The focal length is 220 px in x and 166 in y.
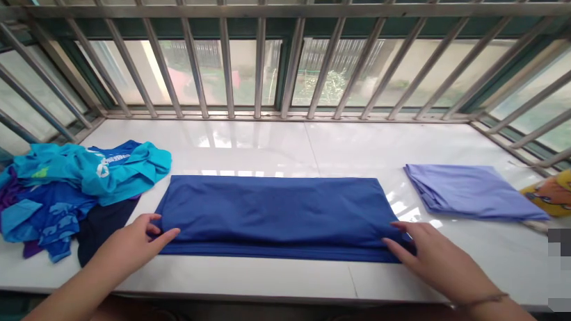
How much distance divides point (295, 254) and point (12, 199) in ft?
2.085

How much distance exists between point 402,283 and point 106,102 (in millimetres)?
1123

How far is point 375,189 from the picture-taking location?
1.971ft

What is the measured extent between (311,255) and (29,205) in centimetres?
60.7

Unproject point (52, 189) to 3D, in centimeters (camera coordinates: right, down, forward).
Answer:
(-52.1, 8.8, 40.2)

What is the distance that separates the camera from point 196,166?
3.604 feet

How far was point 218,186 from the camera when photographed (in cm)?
54.0

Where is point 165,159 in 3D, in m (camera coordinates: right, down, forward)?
(-0.352, -0.002, 0.583)

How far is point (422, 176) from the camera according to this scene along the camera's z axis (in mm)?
662

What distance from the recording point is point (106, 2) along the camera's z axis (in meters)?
0.429

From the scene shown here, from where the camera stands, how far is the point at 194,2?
0.466m

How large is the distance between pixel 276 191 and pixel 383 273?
0.284 metres

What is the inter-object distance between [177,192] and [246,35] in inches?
24.57

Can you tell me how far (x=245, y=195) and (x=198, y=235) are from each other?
15.3cm

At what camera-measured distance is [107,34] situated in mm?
501

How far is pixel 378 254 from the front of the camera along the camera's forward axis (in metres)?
0.470

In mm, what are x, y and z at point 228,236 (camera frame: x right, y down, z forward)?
(-121, 210, 445)

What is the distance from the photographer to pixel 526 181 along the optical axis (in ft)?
2.554
